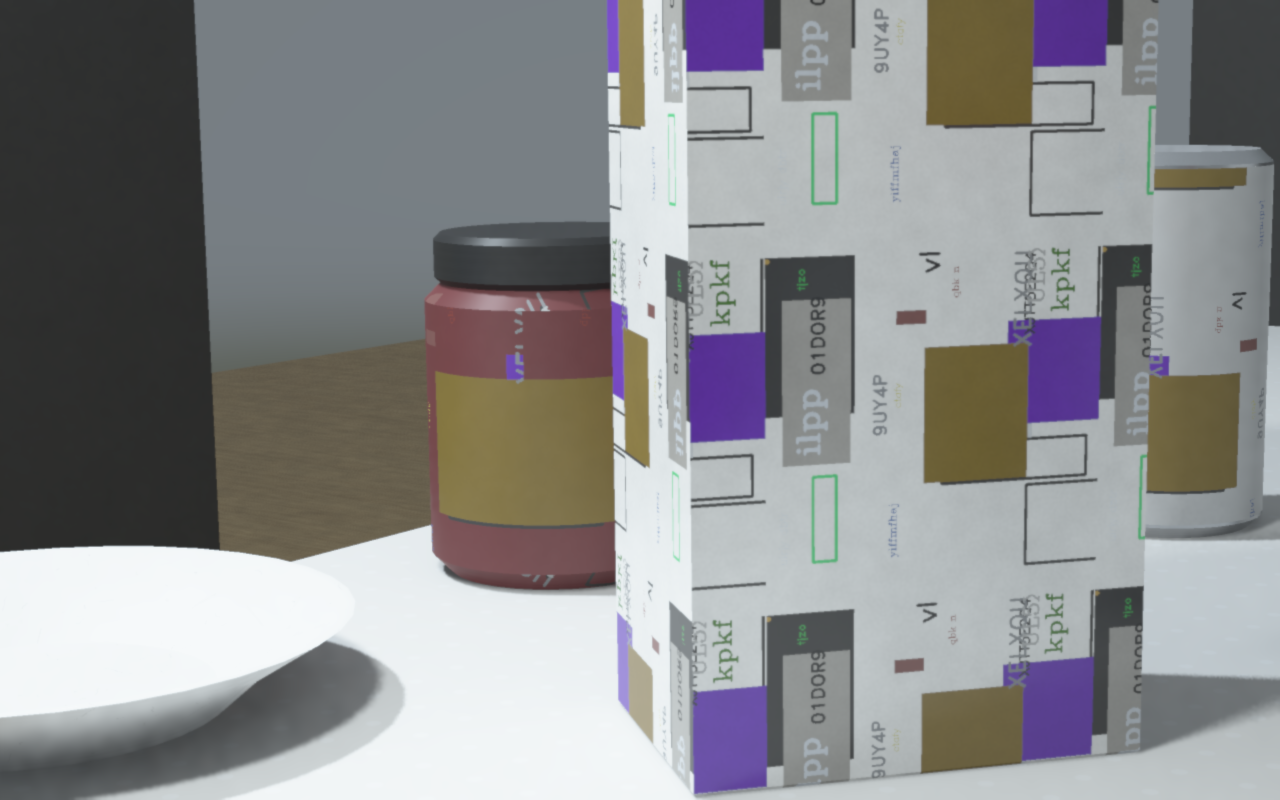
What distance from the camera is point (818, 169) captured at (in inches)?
16.26

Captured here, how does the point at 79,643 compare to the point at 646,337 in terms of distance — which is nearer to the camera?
the point at 646,337

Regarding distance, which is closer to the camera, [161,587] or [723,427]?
[723,427]

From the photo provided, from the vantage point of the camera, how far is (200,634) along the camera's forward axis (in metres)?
0.53

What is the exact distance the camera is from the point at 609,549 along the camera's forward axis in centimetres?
59.7

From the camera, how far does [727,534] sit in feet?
1.38

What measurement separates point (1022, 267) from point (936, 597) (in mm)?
71

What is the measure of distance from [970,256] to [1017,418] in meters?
0.04

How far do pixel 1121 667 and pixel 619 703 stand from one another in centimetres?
11.9

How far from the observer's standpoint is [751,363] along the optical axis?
0.42 meters

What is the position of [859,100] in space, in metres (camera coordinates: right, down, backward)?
(0.044, -0.060, -0.413)

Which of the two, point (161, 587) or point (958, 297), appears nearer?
point (958, 297)

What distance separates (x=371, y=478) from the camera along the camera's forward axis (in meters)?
4.42

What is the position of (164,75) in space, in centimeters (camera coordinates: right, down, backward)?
(-39.7, -27.1, -171.8)

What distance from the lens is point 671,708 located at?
441mm

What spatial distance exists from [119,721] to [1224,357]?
1.204 feet

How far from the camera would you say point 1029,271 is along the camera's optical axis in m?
0.43

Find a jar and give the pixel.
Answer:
(522, 404)
